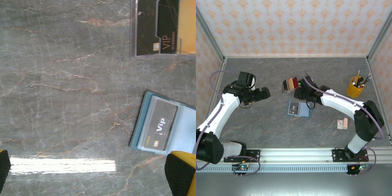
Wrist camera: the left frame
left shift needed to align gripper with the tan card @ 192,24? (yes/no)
no
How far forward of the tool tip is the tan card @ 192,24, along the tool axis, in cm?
Measured along the approach axis, the fingertips are short of the tan card @ 192,24 by 19cm.
